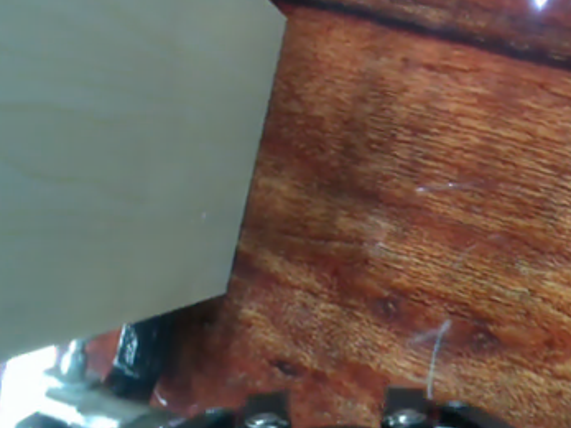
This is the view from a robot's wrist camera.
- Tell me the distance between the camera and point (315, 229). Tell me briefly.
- About 440 mm from the camera.
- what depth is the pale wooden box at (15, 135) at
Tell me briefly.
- 225 mm, roughly.
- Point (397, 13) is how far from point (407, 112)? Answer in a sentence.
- I get 58 mm.
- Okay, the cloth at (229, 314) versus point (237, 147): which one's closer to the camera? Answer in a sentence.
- I can't find the cloth in this picture.
